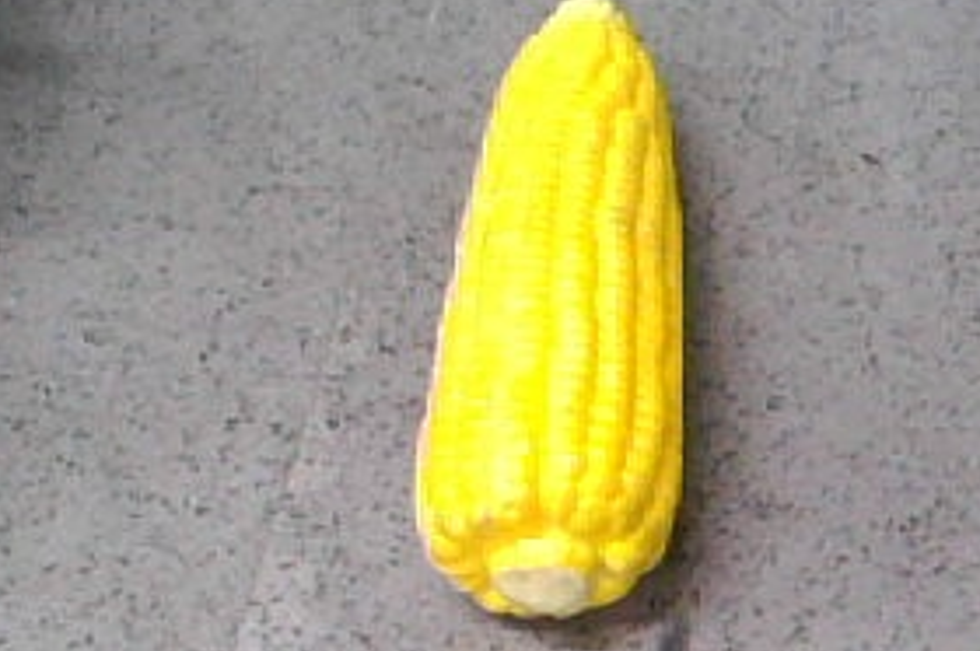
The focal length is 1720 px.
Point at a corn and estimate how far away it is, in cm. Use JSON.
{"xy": [551, 418], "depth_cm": 32.0}
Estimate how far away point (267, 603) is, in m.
0.347
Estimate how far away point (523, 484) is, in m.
0.312
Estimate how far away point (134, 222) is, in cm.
42.7
